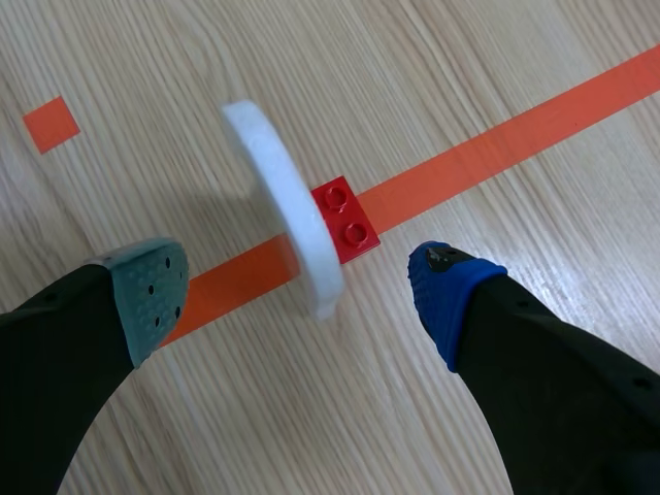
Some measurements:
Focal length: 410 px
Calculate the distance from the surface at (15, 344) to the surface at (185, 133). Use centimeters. 12.8 cm
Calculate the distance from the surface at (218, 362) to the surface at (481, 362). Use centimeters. 11.4 cm
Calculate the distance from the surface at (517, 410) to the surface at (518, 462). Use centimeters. 1.1 cm
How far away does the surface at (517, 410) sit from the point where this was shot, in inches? 3.3 in
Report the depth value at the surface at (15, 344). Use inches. 3.0 in
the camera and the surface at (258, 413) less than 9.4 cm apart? No
